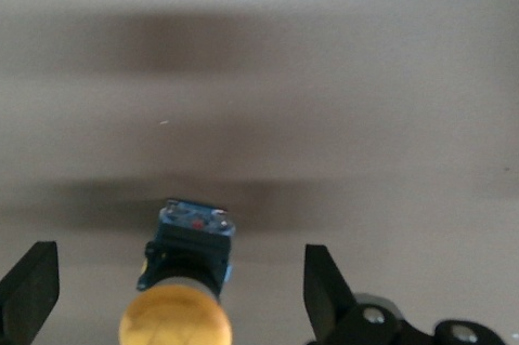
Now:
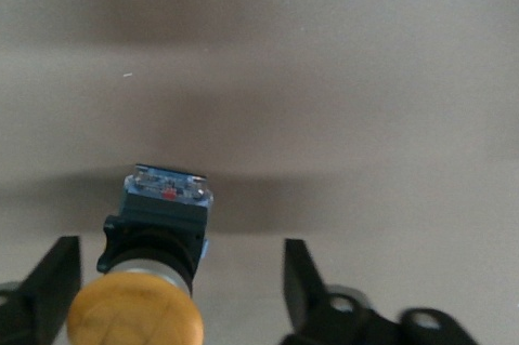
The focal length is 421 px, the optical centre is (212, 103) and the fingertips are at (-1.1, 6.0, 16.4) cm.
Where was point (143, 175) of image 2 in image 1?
[175, 208]
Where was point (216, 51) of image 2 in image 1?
[231, 84]
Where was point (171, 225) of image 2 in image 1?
[201, 251]
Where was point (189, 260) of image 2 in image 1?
[216, 280]
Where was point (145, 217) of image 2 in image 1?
[178, 244]
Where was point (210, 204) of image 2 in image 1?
[232, 234]
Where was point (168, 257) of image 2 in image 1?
[200, 276]
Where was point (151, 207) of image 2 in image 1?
[183, 235]
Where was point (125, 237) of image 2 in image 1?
[163, 260]
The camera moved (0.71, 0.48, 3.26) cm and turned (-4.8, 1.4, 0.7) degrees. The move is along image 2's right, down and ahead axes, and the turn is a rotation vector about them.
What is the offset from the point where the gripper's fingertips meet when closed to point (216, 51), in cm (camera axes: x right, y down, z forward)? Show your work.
In image 1: (231, 84)
Lens distortion: too large to triangulate
Depth ≈ 17.1 cm
Right of the camera = (x - centre x) × depth / focal length = (216 - 212) × 17.1 / 421 = 0.2 cm
Down from the camera = (y - centre y) × depth / focal length = (51 - 103) × 17.1 / 421 = -2.1 cm
Offset = (right, down, depth) - fingertips = (0.2, -2.1, 17.1) - (-1.1, 6.0, 16.4) = (1.3, -8.1, 0.7) cm
Between the fingers? no
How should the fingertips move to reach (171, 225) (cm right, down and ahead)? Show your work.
In image 1: (201, 251)
Lens distortion: small
Corrected for the turn = (201, 251) rotated by (4.8, -1.4, -0.7) degrees = (193, 213)
Disparity in x = 193 - 171 = 22 px
Pixels from centre = 193 - 212 = -19 px
Depth = (focal length × move right - pixels from centre × move ahead) / disparity = (421 × 0.71 - (-19) × 3.26) / 22 = (298.91 - (-61.94)) / 22 = 360.85 / 22 = 16.4 cm
Right of the camera = (x - centre x) × depth / focal length = (171 - 212) × 16.4 / 421 = -1.6 cm
Down from the camera = (y - centre y) × depth / focal length = (225 - 103) × 16.4 / 421 = 4.8 cm
Offset = (right, down, depth) - fingertips = (-1.6, 4.8, 16.4) - (-1.1, 6.0, 16.4) = (-0.5, -1.2, 0.0) cm
Between the fingers? maybe
